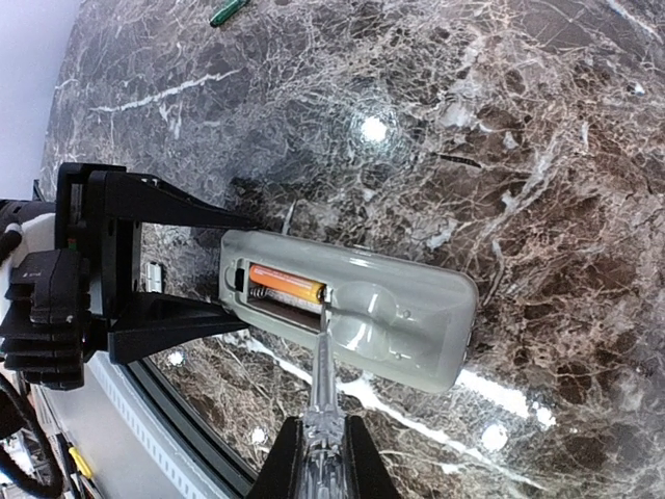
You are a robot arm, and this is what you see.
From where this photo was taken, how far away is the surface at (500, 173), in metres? 0.124 metres
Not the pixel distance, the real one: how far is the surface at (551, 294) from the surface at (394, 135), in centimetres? 9.2 centimetres
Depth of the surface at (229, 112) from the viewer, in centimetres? 20.3 centimetres
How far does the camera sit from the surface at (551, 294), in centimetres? 11.5 centimetres
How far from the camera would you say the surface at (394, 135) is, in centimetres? 14.7 centimetres
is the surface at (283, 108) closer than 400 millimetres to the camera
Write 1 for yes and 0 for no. 1
